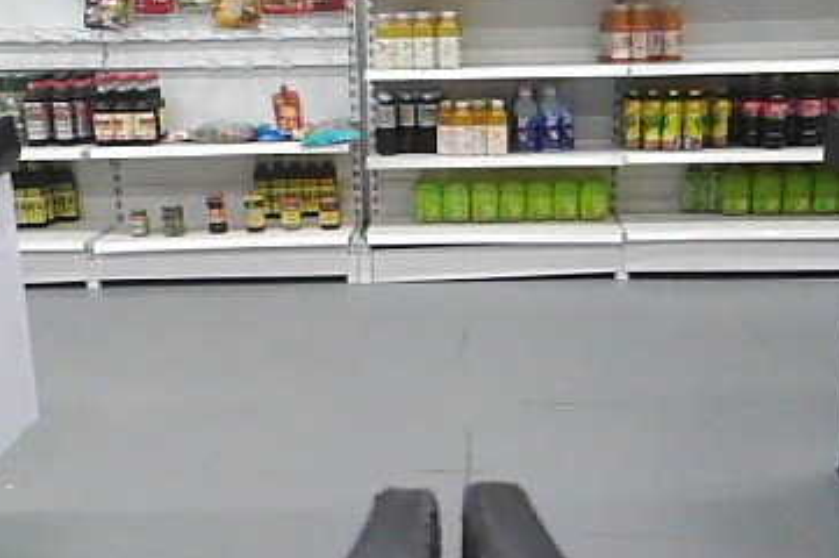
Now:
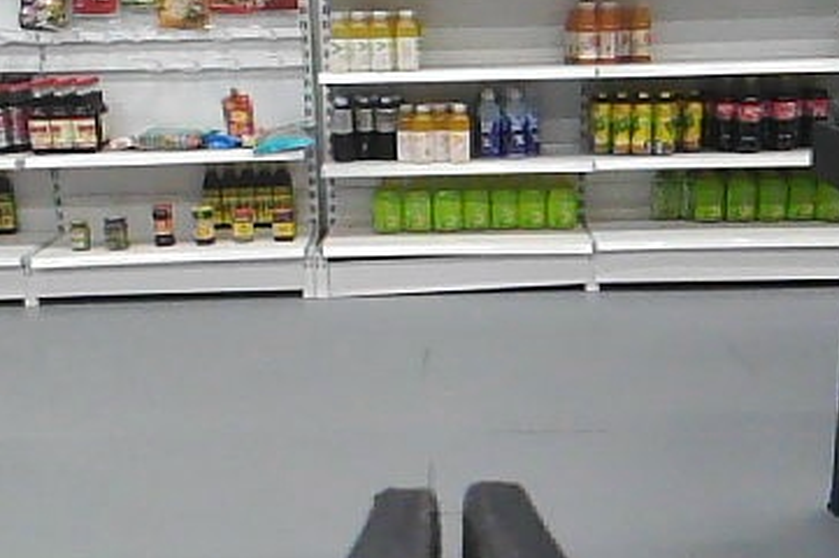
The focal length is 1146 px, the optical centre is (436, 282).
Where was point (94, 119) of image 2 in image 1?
[153, 113]
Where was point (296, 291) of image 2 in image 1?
[341, 277]
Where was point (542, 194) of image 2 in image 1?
[575, 186]
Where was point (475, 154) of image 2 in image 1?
[511, 148]
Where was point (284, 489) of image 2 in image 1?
[334, 449]
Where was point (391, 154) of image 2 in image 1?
[432, 148]
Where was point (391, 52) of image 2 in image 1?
[433, 51]
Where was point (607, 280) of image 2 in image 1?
[636, 268]
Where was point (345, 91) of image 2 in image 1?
[389, 88]
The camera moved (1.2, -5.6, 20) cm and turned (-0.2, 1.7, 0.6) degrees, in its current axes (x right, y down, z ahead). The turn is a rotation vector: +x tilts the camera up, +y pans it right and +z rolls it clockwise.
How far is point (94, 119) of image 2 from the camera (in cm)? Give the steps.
Match in image 1: (153, 113)
Lens distortion: small
With the camera's turn undone = (153, 113) rotated by (0.2, -1.7, -0.6) degrees = (115, 111)
Disparity in x = 115 - 94 = 21 px
Pixels from centre = 115 - 436 = -321 px
Depth = (focal length * move right - pixels from centre * move ahead) / disparity = (1146 * 1.2 - (-321) * 20) / 21 = (1375.2 - (-6420)) / 21 = 7795.2 / 21 = 371.2 cm
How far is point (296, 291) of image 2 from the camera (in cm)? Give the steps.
Match in image 1: (341, 277)
Lens distortion: small
With the camera's turn undone = (341, 277) rotated by (0.2, -1.7, -0.6) degrees = (307, 274)
Disparity in y = 274 - 291 = -17 px
Pixels from centre = 274 - 282 = -8 px
Depth = (focal length * move down - pixels from centre * move ahead) / disparity = (1146 * (-5.6) - (-8) * 20) / (-17) = (-6417.6 - (-160)) / (-17) = -6257.6 / (-17) = 368.1 cm
